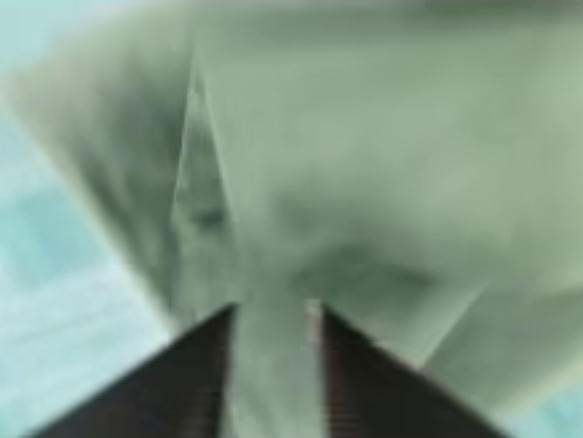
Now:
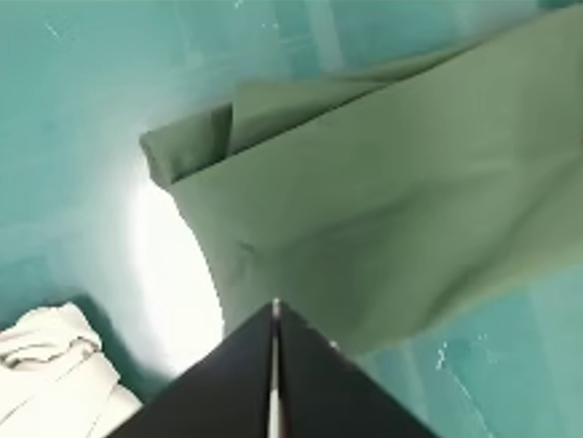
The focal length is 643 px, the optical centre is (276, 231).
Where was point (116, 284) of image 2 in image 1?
out of view
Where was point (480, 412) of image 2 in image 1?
out of view
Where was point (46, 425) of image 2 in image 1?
out of view
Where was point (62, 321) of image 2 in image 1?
out of view
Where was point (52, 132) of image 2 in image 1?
out of view
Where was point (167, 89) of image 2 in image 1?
out of view
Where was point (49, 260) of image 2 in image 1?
out of view
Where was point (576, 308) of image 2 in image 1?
out of view
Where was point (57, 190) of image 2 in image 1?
out of view
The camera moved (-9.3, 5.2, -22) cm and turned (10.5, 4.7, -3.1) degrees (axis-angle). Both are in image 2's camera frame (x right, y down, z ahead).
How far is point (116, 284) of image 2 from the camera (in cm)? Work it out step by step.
Match in image 1: out of view, so can't triangulate
Depth by eye ≈ 46.7 cm
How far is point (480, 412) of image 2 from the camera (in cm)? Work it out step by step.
Match in image 1: out of view, so can't triangulate
Depth by eye ≈ 46.4 cm
